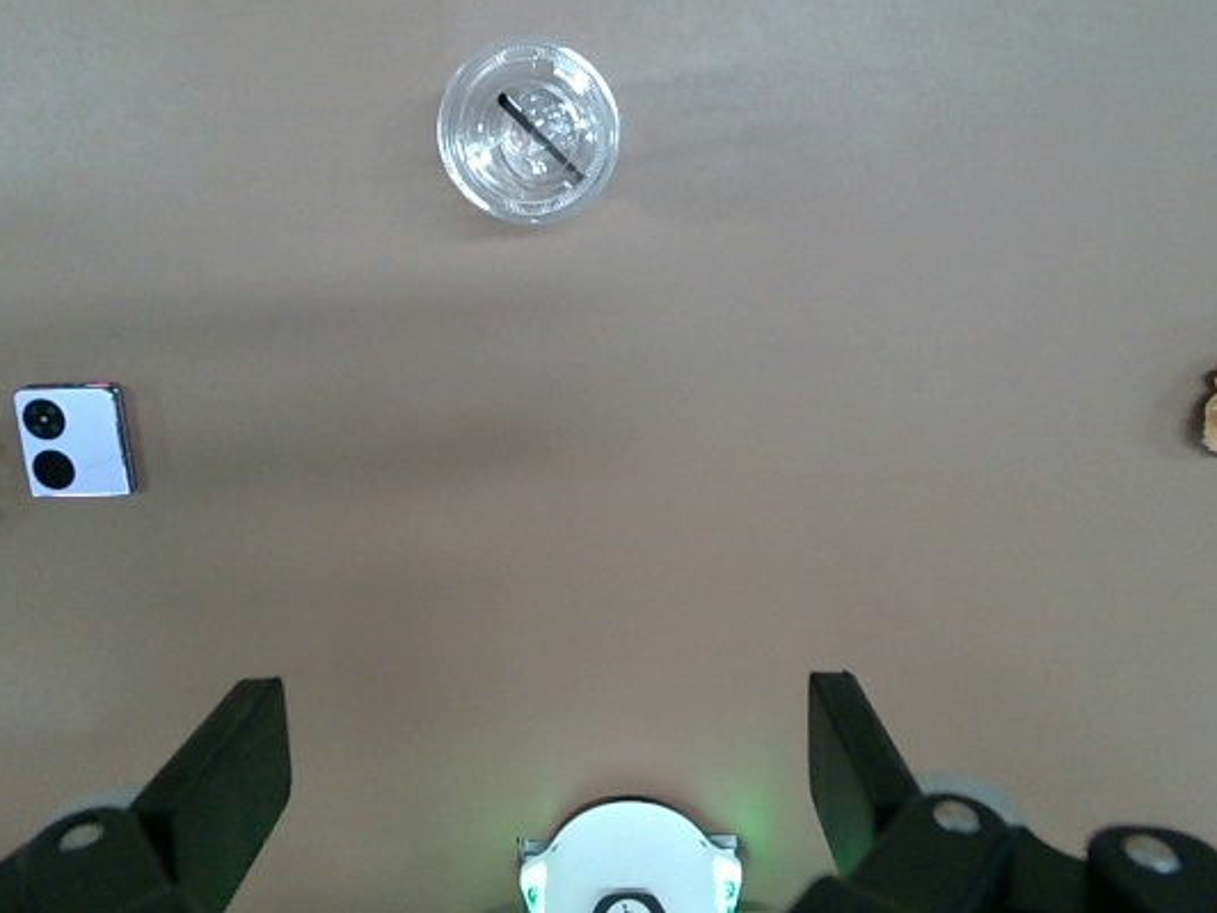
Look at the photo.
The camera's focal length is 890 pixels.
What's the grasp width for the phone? roughly 0.078 m
